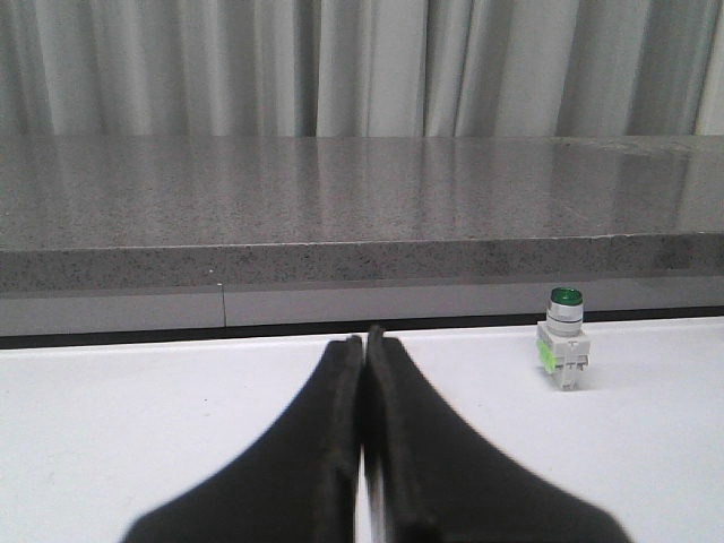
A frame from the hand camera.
Q: Depth order question: does the spot at (355, 52) come after the spot at (577, 493) going away from the camera?
A: yes
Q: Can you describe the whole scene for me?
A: Dark gripper fingers reach in from the bottom over a plain white surface, where a small white part with a green top stands off to the right. Behind it is a speckled grey-brown ledge or counter, with pale grey vertical folds like curtains in the background.
Q: Estimate depth: the spot at (119, 359). In inches, please. Reply in plain English.
A: The camera is 19.5 inches from the spot at (119, 359).
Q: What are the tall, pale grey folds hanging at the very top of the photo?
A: They look like curtains.
Q: Roughly how much farther back than the green-capped white push-button switch at (563, 354) is the spot at (519, 87) (inches)? Reply in plain English.
A: Just about 27.6 inches.
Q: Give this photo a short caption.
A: Gripper facing a small part on a white table
